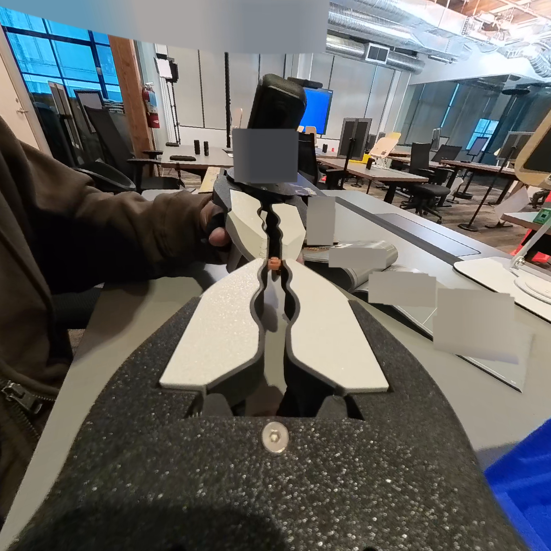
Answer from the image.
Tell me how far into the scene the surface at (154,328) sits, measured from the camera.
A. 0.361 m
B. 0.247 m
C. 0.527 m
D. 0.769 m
B. 0.247 m
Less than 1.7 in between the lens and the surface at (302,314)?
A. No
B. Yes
A. No
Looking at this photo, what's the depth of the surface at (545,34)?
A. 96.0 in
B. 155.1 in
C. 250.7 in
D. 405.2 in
B. 155.1 in
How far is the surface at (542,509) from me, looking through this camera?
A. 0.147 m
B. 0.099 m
A. 0.147 m
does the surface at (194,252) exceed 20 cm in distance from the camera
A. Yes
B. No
A. Yes
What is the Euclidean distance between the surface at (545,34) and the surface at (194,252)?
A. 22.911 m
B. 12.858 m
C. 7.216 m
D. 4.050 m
C. 7.216 m
